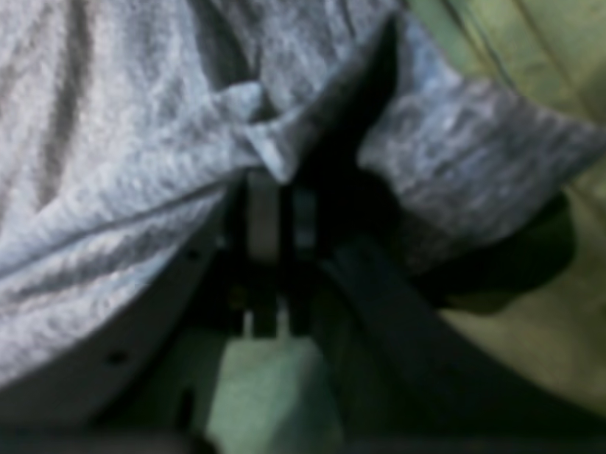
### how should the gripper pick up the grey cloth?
Pinch a raised fold and lift slowly so it doesn't snag or drag what's underneath.

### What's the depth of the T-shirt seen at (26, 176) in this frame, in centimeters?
16.7 cm

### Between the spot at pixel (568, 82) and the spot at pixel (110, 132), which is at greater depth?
the spot at pixel (110, 132)

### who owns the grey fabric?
Can't tell from the photo.

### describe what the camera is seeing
A close-up of crumpled heathered grey fabric lying over a greenish surface, with a blurry dark shape, likely the gripper, in the foreground.

